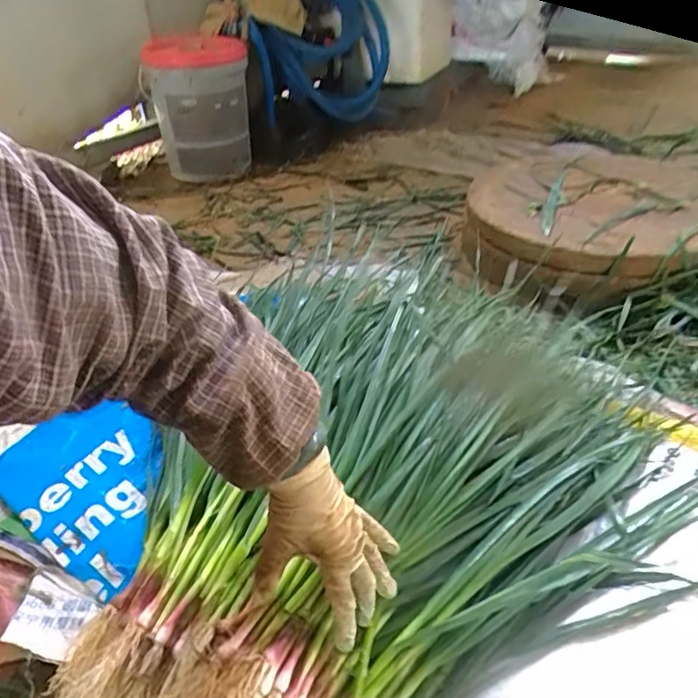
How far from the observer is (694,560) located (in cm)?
61.4

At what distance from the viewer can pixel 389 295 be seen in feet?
2.68

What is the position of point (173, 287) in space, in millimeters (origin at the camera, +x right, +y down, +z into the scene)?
(-114, -40, 385)

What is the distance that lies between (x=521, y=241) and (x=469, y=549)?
2.191ft

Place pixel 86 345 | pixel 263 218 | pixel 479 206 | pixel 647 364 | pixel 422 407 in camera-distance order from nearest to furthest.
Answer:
pixel 86 345 → pixel 422 407 → pixel 647 364 → pixel 479 206 → pixel 263 218

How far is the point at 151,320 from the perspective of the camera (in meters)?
0.36

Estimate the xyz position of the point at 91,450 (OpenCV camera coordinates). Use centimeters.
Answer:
(-35.5, 14.0, 82.1)

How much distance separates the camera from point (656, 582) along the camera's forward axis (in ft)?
1.99

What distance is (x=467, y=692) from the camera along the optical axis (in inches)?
22.07

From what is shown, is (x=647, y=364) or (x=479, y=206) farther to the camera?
(x=479, y=206)

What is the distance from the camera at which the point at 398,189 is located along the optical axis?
156.7cm

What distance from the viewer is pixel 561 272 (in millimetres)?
1093

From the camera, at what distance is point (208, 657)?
48.2cm

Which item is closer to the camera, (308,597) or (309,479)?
(309,479)

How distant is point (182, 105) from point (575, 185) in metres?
1.06

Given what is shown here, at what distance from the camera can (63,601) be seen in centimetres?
69.2

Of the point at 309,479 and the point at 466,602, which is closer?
the point at 309,479

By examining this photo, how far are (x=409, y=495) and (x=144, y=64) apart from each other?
1.56 meters

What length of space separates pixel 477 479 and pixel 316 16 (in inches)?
62.52

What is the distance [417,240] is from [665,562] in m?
0.87

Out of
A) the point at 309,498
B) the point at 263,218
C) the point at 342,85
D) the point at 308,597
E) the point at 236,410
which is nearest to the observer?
the point at 236,410

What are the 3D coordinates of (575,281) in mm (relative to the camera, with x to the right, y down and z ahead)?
(399, -119, 1052)

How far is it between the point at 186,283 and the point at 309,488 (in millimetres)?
188
